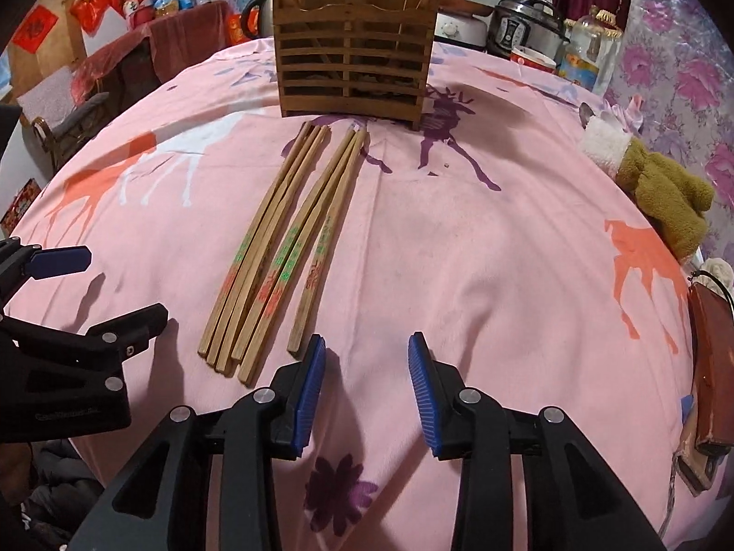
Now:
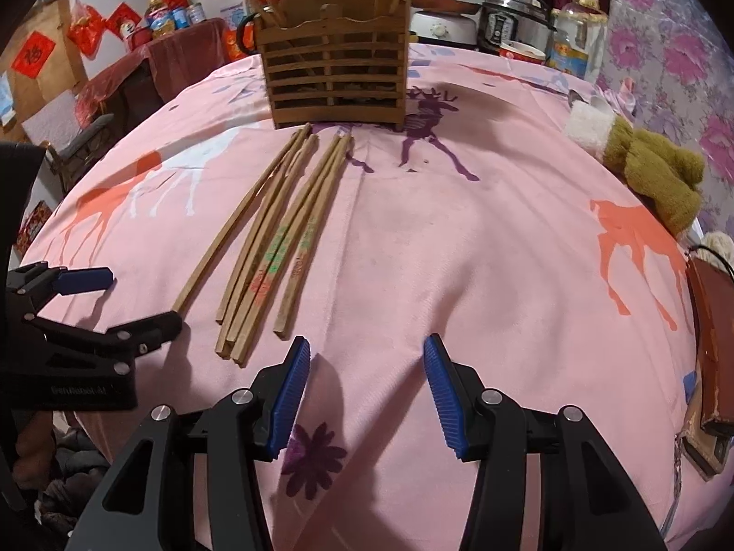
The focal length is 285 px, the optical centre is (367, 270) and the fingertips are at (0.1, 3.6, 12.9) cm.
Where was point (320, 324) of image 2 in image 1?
[341, 346]
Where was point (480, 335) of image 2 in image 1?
[507, 361]
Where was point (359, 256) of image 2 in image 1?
[381, 268]
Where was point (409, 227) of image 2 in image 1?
[433, 237]
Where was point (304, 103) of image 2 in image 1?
[316, 92]
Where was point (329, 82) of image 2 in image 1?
[346, 71]
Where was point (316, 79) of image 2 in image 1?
[332, 67]
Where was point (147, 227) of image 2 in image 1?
[138, 217]
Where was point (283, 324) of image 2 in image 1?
[297, 342]
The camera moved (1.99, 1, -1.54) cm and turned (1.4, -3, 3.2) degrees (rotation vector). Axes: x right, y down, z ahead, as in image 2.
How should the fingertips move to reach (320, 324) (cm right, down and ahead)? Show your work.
Same point in image 1: (341, 346)
Lens distortion: small
With the camera's turn undone = (341, 346) rotated by (-1.4, 3, -3.2) degrees = (360, 354)
Disparity in x = 360 - 320 = 40 px
Pixels from centre = 360 - 367 = -7 px
Depth = (focal length · move right - pixels from centre · move ahead) / disparity = (285 · 1.99 - (-7) · (-1.54)) / 40 = (567.15 - 10.78) / 40 = 556.37 / 40 = 13.9 cm
Right of the camera = (x - centre x) · depth / focal length = (320 - 367) · 13.9 / 285 = -2.3 cm
Down from the camera = (y - centre y) · depth / focal length = (324 - 270) · 13.9 / 285 = 2.6 cm
From the fingertips = (right, down, depth) - fingertips = (-2.3, 2.6, 13.9) - (0.1, 3.6, 12.9) = (-2.4, -1.0, 1.0) cm
Is that point where the fingertips would close? maybe
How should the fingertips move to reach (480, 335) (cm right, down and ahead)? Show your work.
Same point in image 1: (507, 361)
Lens distortion: too large to triangulate
Estimated depth ≈ 13.3 cm
Right of the camera ≈ 5.7 cm
Down from the camera ≈ 3.3 cm
From the fingertips = (right, down, depth) - fingertips = (5.7, 3.3, 13.3) - (0.1, 3.6, 12.9) = (5.6, -0.3, 0.4) cm
Is that point where the fingertips would close? no
